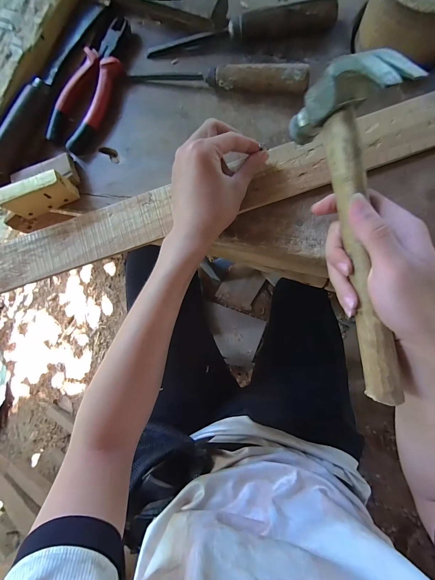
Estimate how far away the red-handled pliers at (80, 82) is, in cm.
36.3
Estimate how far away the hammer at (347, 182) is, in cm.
22.5
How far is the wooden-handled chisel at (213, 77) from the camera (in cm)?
33.4
